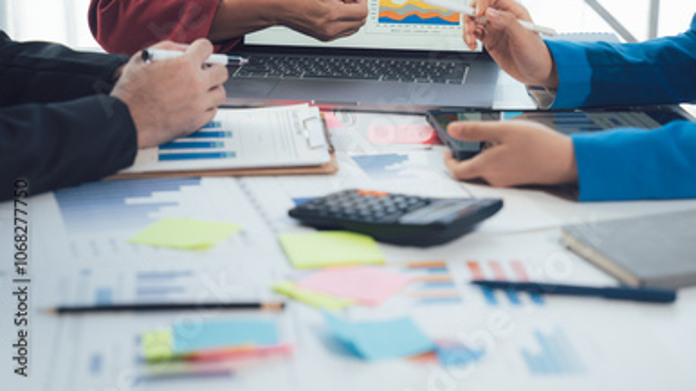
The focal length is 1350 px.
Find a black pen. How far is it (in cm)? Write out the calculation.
Position in the image: (168, 307)
Opposite edges: (47, 309), (283, 305)
Size in pixels = √((283 - 47)² + (309 - 305)²) = 236 px
Physical size ≈ 16.7 cm
Depth = focal length × physical size / size in pixels = 1350 × 16.7 / 236 = 95.5 cm
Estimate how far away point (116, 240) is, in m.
1.04
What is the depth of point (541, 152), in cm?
111.4
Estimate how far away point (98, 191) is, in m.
1.11
